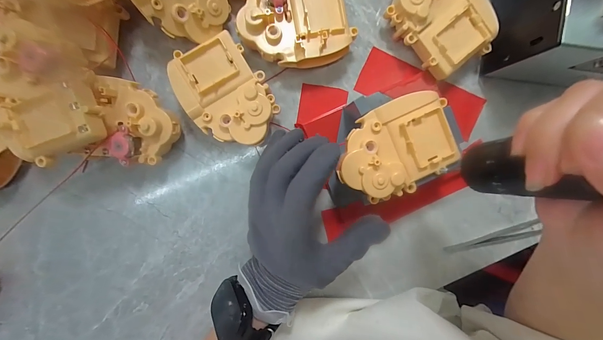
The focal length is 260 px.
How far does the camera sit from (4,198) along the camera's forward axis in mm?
264

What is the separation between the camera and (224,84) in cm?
22.9

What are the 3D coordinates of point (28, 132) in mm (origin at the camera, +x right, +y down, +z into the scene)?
(-210, -29, 201)

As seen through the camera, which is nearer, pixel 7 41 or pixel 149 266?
pixel 7 41

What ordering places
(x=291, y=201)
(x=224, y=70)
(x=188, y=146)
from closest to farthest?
(x=291, y=201) < (x=224, y=70) < (x=188, y=146)

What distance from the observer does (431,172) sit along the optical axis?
21.7cm

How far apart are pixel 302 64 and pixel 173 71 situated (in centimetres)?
11.3

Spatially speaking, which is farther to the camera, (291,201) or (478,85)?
(478,85)

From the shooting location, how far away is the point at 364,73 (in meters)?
0.27

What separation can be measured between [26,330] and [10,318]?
0.02 metres

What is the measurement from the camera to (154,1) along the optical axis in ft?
0.68

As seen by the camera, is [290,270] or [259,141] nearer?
[290,270]

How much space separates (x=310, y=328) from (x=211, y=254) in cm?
12.4

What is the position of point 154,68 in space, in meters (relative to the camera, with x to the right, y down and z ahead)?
(-0.144, -0.099, 0.257)

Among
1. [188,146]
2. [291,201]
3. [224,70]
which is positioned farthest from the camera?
[188,146]

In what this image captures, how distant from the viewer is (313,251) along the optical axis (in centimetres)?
19.1

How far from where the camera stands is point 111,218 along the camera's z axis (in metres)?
0.27

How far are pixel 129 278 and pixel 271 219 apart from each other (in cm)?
19.2

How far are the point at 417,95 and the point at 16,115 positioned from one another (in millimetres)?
308

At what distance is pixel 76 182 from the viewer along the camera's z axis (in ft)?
0.83

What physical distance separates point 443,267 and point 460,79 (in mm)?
199

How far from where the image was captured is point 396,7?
238 millimetres

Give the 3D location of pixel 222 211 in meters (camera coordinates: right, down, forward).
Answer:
(-0.080, 0.042, 0.268)
